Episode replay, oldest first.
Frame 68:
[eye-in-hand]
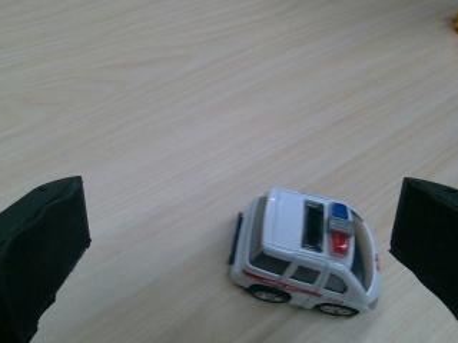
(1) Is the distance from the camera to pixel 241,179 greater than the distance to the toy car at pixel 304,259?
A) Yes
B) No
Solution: A)
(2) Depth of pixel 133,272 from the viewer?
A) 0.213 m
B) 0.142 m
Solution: B)
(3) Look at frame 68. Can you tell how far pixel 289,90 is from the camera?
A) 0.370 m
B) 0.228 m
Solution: B)
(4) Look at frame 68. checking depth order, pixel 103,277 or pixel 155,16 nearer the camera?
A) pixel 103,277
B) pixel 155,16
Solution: A)
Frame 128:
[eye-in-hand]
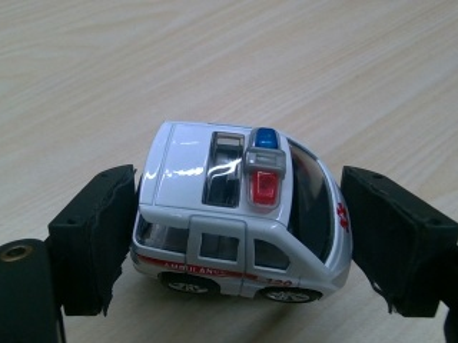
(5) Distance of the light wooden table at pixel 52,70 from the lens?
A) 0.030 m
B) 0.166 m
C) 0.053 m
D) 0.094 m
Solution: B)
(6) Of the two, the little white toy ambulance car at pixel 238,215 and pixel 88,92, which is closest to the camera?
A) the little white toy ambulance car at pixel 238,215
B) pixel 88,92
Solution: A)
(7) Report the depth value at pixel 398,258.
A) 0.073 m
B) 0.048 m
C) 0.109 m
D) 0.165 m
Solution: A)
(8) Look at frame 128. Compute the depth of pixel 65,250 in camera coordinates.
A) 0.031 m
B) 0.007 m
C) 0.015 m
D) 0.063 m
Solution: D)
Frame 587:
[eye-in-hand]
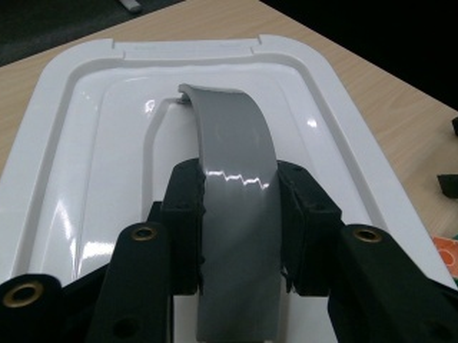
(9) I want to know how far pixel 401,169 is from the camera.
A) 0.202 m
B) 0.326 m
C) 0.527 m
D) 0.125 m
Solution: B)
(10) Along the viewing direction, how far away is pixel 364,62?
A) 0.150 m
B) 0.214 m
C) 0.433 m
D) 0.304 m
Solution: C)
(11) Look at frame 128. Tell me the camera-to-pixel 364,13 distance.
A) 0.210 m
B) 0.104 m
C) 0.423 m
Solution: A)
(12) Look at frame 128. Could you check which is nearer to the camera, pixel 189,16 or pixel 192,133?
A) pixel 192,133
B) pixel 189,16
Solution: A)
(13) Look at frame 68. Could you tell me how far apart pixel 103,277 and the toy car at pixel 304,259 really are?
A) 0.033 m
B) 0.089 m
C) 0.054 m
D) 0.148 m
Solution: B)
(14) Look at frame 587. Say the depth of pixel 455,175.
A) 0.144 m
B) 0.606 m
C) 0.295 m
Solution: C)
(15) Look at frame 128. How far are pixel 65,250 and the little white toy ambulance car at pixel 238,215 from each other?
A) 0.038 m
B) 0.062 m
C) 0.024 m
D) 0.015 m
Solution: A)
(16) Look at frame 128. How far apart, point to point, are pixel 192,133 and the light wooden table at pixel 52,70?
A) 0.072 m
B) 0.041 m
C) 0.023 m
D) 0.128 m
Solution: D)
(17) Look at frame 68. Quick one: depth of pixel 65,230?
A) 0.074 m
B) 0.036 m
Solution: A)
